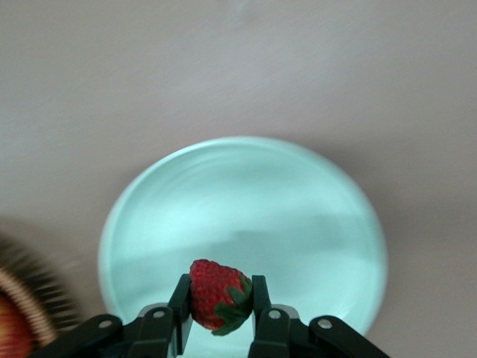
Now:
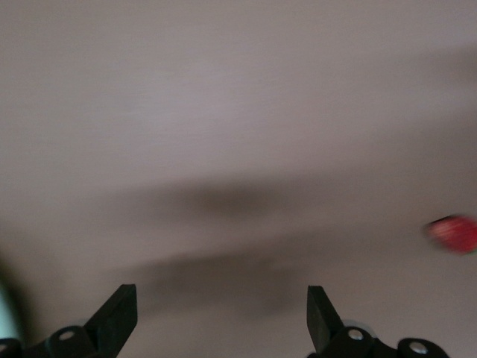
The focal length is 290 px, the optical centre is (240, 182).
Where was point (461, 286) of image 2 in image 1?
out of view
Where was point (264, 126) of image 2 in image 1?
out of view
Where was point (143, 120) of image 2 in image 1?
out of view
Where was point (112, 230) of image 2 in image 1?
[458, 153]
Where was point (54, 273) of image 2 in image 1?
[392, 200]
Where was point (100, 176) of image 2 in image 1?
[452, 94]
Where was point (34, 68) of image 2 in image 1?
out of view
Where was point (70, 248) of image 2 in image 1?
[411, 174]
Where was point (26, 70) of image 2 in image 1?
out of view
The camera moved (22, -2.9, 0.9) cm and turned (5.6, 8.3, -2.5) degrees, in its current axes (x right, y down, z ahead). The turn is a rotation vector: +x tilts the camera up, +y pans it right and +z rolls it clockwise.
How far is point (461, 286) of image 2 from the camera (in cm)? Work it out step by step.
Same point in image 1: out of view, so can't triangulate
Depth by eye ~ 24.5 cm
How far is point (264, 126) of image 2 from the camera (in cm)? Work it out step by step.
Same point in image 1: out of view, so can't triangulate
Depth by eye ~ 21.6 cm
